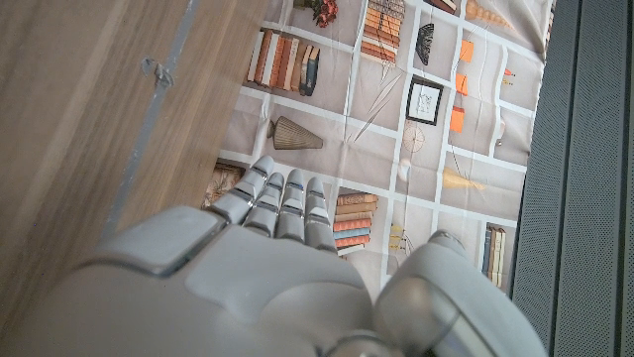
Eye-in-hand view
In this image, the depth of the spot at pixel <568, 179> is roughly 113.1 centimeters.
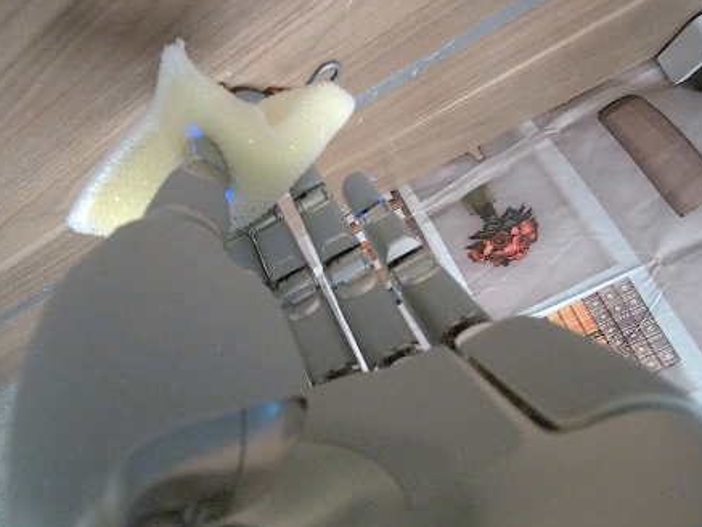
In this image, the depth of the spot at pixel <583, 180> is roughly 54.8 centimeters.
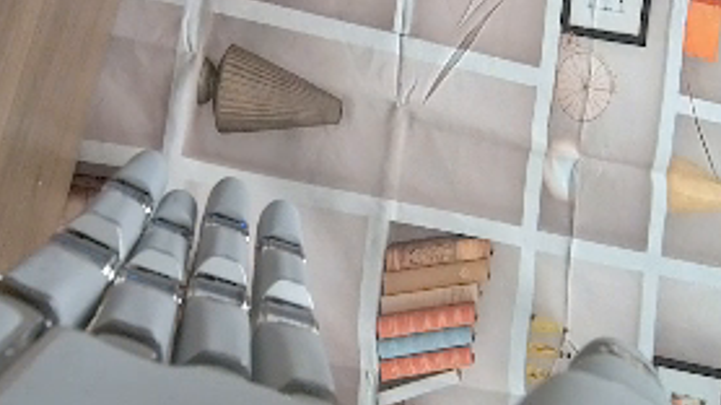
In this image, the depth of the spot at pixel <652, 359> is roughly 62.3 centimeters.
